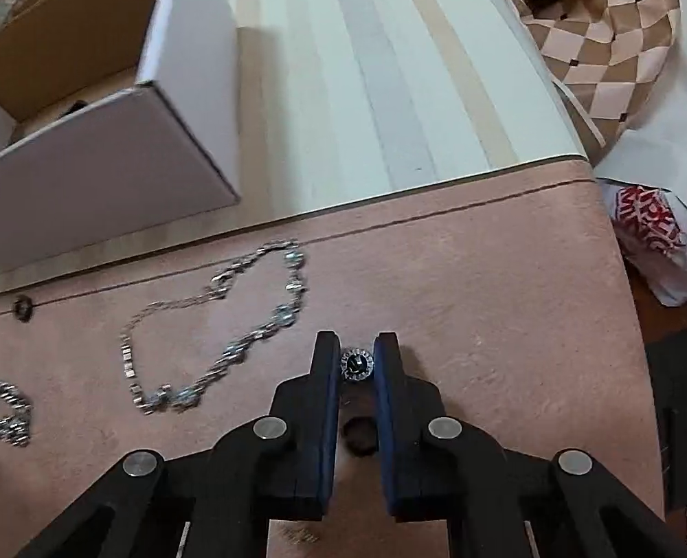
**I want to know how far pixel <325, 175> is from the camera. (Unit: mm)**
159

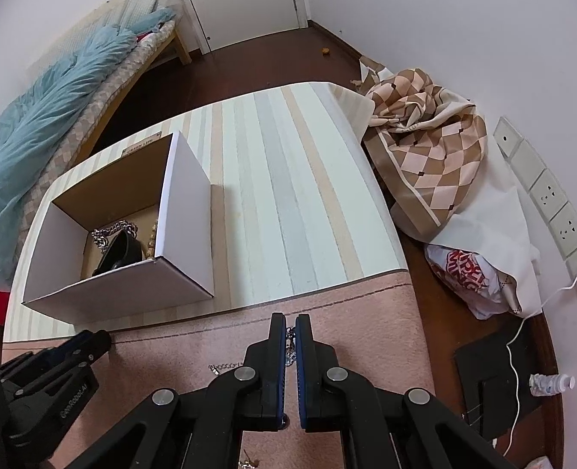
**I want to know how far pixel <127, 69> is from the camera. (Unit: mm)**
827

